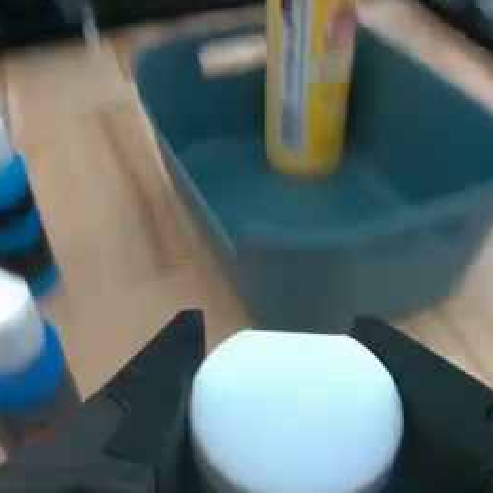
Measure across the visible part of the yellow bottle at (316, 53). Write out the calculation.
Actual size ≈ 4.6 cm
Edges: (268, 51), (352, 56)
Apparent size = √((352 - 268)² + (56 - 51)²) = 84 px
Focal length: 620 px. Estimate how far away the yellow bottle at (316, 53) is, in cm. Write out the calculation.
Depth = focal length × actual size / apparent size = 620 × 4.6 / 84 = 34.0 cm
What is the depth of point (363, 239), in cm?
23.4
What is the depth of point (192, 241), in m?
0.354
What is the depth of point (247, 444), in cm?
7.2
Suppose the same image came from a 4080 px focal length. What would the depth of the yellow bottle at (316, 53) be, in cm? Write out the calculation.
Depth = focal length × actual size / apparent size = 4080 × 4.6 / 84 = 223.4 cm
